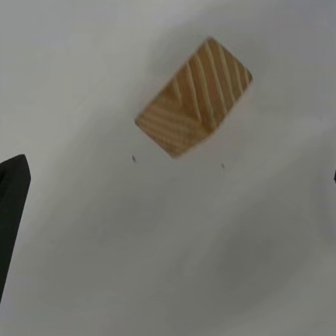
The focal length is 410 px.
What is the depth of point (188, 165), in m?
0.184
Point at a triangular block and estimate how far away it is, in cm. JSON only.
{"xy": [194, 98], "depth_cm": 15.4}
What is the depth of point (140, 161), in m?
0.186
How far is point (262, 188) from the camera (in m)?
0.184
